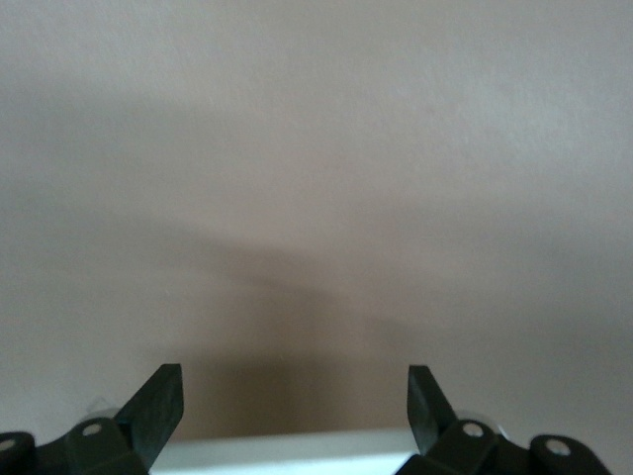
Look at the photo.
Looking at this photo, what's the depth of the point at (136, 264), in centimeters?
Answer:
That's 26.9 centimeters.
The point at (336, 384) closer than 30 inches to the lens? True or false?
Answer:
True
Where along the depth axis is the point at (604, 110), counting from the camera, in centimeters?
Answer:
Roughly 24.2 centimeters.
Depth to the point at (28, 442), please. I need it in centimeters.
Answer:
I'd estimate 9.9 centimeters.
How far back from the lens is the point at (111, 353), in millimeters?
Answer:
290 millimeters, roughly.
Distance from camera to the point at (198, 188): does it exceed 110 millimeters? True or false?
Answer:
True
